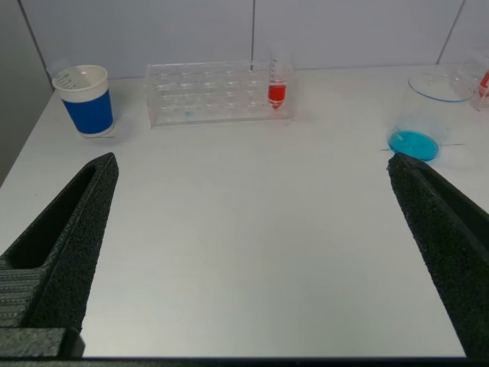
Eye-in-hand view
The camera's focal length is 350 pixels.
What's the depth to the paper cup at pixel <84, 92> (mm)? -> I'd estimate 485 millimetres.
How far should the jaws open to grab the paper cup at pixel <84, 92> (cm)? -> Just about 6.9 centimetres.
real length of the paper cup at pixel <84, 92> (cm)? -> It's 11.1 centimetres long.
